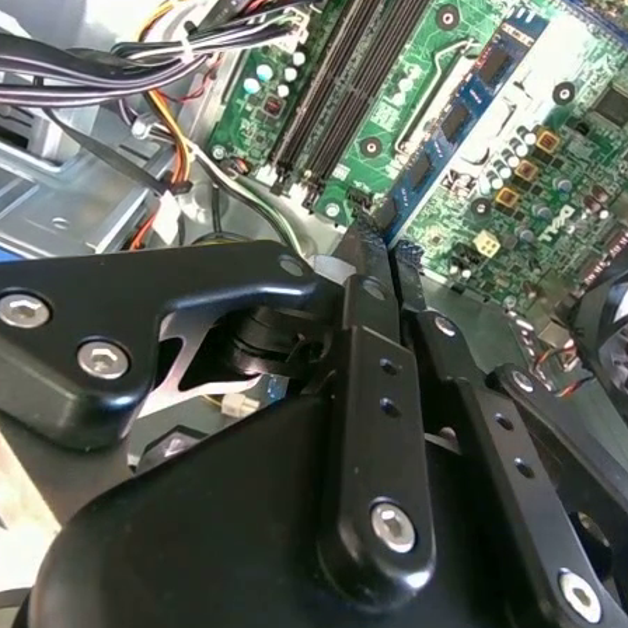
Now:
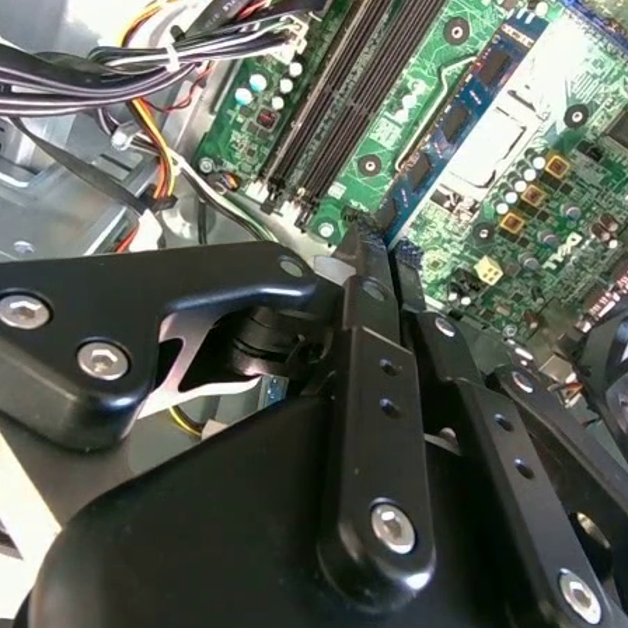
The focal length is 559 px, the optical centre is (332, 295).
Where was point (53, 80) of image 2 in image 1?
[81, 73]
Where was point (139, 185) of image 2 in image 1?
[157, 171]
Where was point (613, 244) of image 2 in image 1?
[604, 214]
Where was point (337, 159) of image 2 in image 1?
[340, 142]
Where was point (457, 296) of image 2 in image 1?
[458, 269]
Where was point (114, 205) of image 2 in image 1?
[136, 188]
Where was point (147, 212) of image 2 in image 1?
[168, 193]
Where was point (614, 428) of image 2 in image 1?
[607, 383]
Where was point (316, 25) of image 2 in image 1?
[316, 17]
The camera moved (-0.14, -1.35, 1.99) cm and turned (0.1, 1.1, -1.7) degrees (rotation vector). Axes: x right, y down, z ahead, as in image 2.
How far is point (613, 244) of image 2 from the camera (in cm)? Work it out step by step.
Match in image 1: (604, 214)
Lens distortion: small
Without the rotation = (604, 214) rotated by (-0.1, -1.1, 1.7) degrees = (593, 224)
Disparity in x = 593 - 613 = -20 px
Pixels from centre = 593 - 332 = 261 px
Depth = (focal length * move right - pixels from centre * move ahead) / disparity = (559 * (-0.14) - 261 * 1.99) / (-20) = (-78.26 - 519.39) / (-20) = -597.65 / (-20) = 29.9 cm
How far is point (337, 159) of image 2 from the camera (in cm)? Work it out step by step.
Match in image 1: (340, 142)
Lens distortion: small
Without the rotation = (340, 142) rotated by (-0.1, -1.1, 1.7) degrees = (334, 143)
Disparity in y = 143 - 159 = -16 px
Pixels from centre = 143 - 295 = -152 px
Depth = (focal length * move down - pixels from centre * move ahead) / disparity = (559 * (-1.35) - (-152) * 1.99) / (-16) = (-754.65 - (-302.48)) / (-16) = -452.17 / (-16) = 28.3 cm
